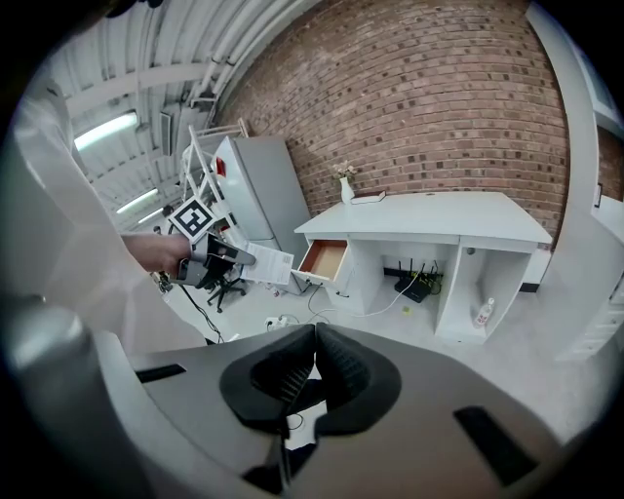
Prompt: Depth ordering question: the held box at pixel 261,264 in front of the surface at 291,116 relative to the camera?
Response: Yes.

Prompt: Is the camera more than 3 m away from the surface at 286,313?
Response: No.

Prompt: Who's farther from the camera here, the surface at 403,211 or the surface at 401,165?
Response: The surface at 401,165.

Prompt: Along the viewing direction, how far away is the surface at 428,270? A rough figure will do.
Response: About 1.00 m.

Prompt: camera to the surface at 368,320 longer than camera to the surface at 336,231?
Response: Yes.

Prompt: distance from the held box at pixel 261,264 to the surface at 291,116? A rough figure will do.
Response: About 1.48 m.

